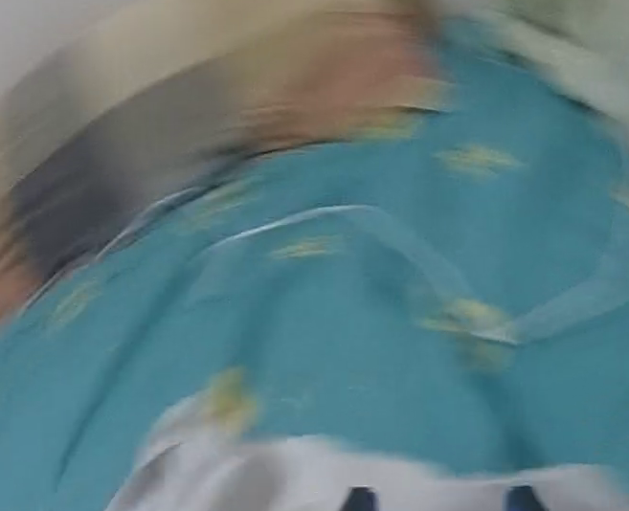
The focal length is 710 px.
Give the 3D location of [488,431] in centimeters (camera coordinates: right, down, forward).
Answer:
(8.5, 8.7, 33.8)

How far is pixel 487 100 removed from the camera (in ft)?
2.28

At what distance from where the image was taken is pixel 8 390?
0.69m

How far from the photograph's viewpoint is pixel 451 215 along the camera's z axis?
0.55 meters

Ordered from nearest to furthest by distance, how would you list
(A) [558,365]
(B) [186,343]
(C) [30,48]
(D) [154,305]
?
(A) [558,365] → (B) [186,343] → (D) [154,305] → (C) [30,48]

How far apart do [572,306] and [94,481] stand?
344 millimetres

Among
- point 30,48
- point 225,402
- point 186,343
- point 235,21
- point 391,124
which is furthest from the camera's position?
point 30,48

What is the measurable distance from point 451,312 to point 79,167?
24.41 inches

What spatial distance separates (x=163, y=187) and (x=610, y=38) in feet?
1.98

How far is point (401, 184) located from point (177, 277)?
231 mm

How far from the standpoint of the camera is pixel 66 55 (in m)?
0.99

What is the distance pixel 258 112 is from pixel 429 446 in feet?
1.94

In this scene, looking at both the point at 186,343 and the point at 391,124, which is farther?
the point at 391,124

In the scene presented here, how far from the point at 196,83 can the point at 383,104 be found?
25.5cm

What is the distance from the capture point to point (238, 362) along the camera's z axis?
503mm

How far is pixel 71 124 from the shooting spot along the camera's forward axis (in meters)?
0.93

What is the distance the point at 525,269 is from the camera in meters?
0.44

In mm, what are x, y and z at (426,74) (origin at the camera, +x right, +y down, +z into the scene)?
(128, -219, 831)

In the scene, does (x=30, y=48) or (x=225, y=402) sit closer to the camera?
(x=225, y=402)

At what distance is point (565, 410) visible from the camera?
1.091ft

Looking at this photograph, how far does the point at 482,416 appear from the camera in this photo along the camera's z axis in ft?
1.14

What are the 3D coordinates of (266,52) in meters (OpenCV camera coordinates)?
(-0.067, -0.261, 0.894)
